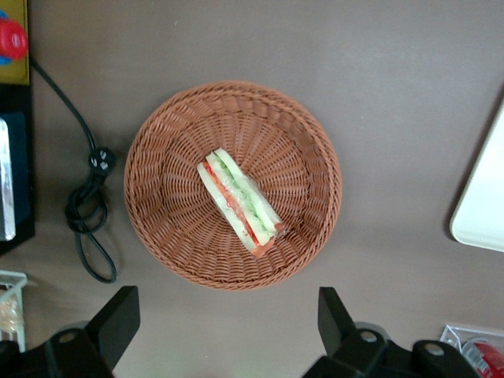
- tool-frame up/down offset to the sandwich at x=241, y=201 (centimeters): 0.7 up
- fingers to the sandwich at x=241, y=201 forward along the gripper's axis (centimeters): 21.4
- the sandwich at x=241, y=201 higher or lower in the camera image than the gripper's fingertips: higher
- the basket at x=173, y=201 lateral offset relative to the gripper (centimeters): 10.7 left
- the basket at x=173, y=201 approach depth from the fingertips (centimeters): 29.9
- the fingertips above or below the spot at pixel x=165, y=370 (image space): above
